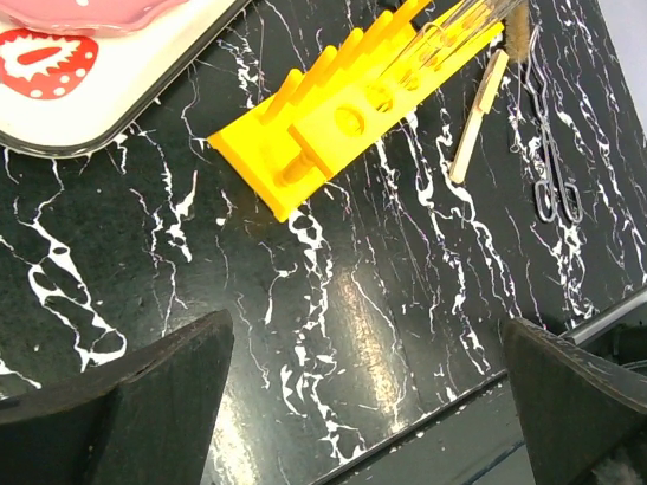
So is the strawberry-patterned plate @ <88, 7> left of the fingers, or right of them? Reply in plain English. For the strawberry-patterned plate @ <88, 7>, it's left.
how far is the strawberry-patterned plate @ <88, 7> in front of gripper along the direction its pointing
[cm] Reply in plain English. Roughly 23.2 centimetres ahead of the tips.
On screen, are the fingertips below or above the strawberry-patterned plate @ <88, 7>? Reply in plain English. The fingertips appear below the strawberry-patterned plate @ <88, 7> in the picture.
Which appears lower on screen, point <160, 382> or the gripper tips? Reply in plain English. Point <160, 382> is lower in the photo.
